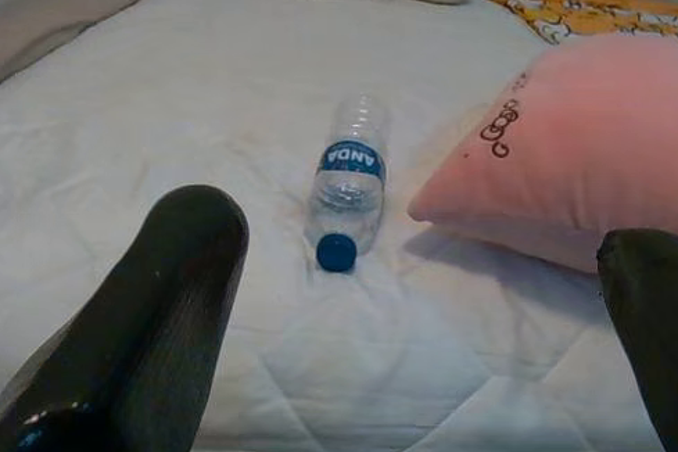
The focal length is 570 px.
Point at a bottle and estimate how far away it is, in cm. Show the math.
Position in the image: (345, 205)
Endpoints: (317, 174), (383, 191)
Size in the image = √((383 - 317)² + (191 - 174)²) = 68 px
Physical size ≈ 5.5 cm
Distance from the camera = focal length × physical size / size in the image = 570 × 5.5 / 68 = 46.1 cm
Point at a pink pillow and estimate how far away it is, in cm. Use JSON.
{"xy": [623, 132], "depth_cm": 36.3}
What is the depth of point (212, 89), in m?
0.70
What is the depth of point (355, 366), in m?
0.36
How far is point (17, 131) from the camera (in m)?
0.55
